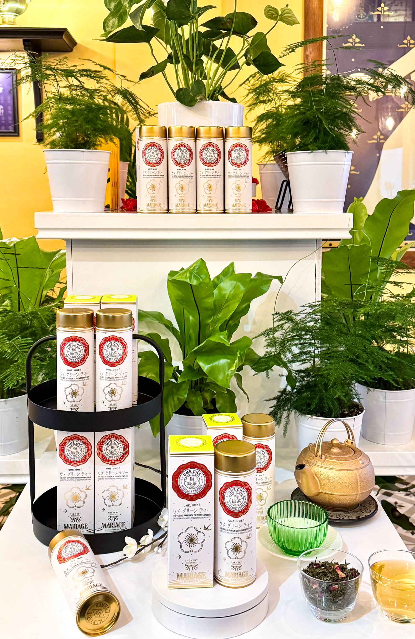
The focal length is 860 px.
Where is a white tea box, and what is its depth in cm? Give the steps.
Location: (191, 512)
Opposite edges: (190, 587), (191, 435)
Size in the image = √((191 − 190)² + (587 − 435)²) = 152 px
Actual size ≈ 19.0 cm
Distance = focal length × actual size / size in the image = 860 × 19.0 / 152 = 107.5 cm
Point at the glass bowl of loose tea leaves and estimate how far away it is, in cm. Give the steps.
Location: (330, 582)
Opposite edges: (323, 549), (337, 620)
Size in the image = √((337 − 323)² + (620 − 549)²) = 72 px
Actual size ≈ 9.1 cm
Distance = focal length × actual size / size in the image = 860 × 9.1 / 72 = 108.7 cm
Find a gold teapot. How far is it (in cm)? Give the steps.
Location: (335, 472)
Opposite edges: (311, 443), (359, 503)
Size in the image = √((359 − 311)² + (503 − 443)²) = 77 px
Actual size ≈ 11.1 cm
Distance = focal length × actual size / size in the image = 860 × 11.1 / 77 = 124.0 cm
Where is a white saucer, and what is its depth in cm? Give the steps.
Location: (279, 553)
Opposite edges: (258, 542), (342, 543)
Size in the image = √((342 − 258)² + (543 − 542)²) = 84 px
Actual size ≈ 11.9 cm
Distance = focal length × actual size / size in the image = 860 × 11.9 / 84 = 121.8 cm
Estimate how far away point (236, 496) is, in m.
1.073
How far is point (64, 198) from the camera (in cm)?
141.1
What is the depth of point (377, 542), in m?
1.236
